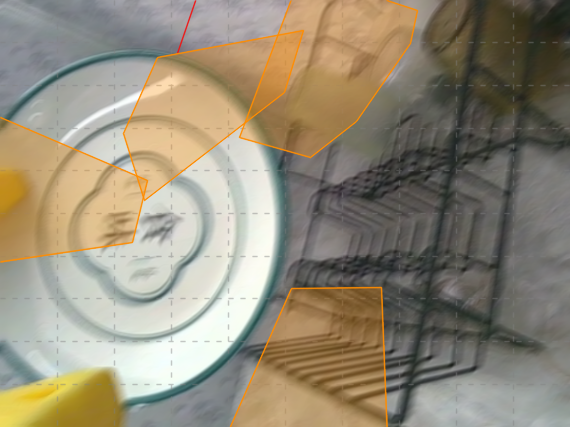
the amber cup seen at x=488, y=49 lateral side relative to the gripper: right
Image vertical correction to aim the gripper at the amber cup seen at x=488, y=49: up
